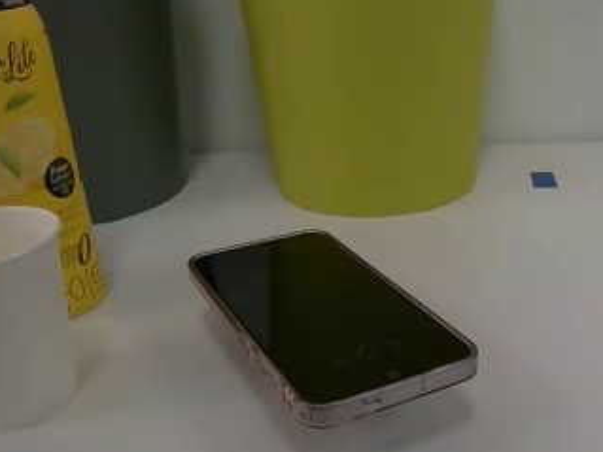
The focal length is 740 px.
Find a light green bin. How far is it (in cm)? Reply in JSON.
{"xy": [367, 16], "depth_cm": 46.7}
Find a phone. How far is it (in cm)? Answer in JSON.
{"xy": [329, 333], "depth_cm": 31.7}
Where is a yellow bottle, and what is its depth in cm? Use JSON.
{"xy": [8, 123], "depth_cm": 35.7}
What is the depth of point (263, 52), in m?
0.51
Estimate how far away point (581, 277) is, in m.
0.44
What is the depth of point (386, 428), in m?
0.32
